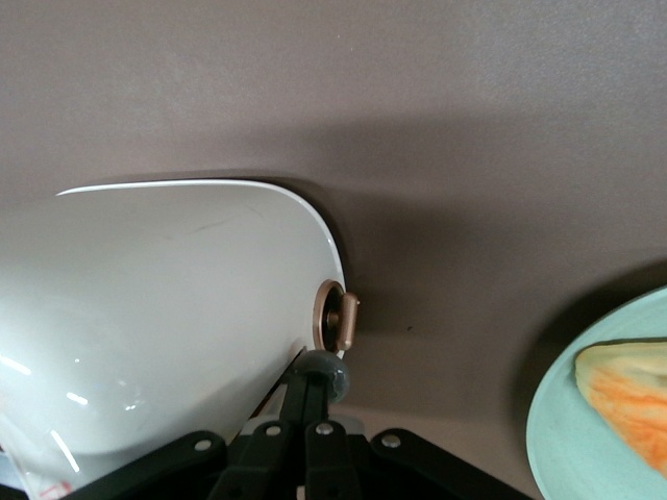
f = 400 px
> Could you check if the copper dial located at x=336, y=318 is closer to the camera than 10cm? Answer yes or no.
no
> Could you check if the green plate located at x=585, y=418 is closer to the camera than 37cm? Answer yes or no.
yes
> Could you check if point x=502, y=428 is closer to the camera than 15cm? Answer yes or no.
no
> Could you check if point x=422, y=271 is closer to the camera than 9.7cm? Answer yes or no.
no
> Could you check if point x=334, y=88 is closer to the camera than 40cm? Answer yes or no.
yes
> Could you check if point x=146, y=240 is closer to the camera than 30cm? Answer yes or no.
yes
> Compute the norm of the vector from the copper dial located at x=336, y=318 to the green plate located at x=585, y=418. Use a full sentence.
The 3D distance between the copper dial located at x=336, y=318 and the green plate located at x=585, y=418 comes to 15.0cm.
